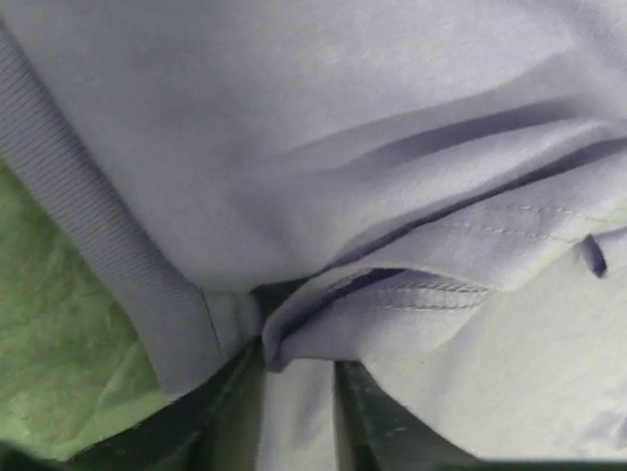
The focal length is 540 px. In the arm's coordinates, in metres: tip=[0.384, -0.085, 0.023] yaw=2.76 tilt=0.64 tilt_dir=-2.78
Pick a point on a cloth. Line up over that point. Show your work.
Cloth: at (457, 147)
Where the gripper would land: (298, 356)
Error right in the picture ≈ 0.043 m
Error up in the picture ≈ 0.054 m
Picture right, in the arm's axes = (cos(yaw), sin(yaw)) = (cos(2.76), sin(2.76)) = (-0.928, 0.372)
Picture up, in the arm's axes = (-sin(yaw), cos(yaw)) = (-0.372, -0.928)
Move = error right * picture right + error up * picture up = 0.043 * (-0.928, 0.372) + 0.054 * (-0.372, -0.928) = (-0.060, -0.034) m
New position = tip + move = (0.384, -0.085) + (-0.060, -0.034) = (0.324, -0.119) m
Length of the move = sqrt((-0.060)^2 + (-0.034)^2) = 0.069 m
Lined up before moving (within 0.02 m)? 0.069 >= 0.02, so no
